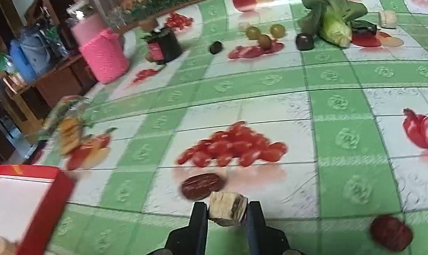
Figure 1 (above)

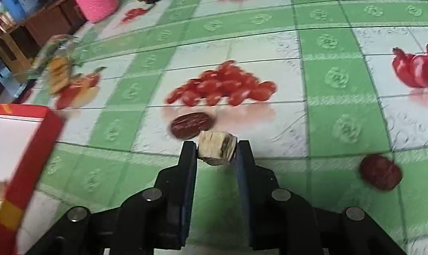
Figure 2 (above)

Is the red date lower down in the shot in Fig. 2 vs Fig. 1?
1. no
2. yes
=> 1
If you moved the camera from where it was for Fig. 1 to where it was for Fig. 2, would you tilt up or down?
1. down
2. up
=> 1
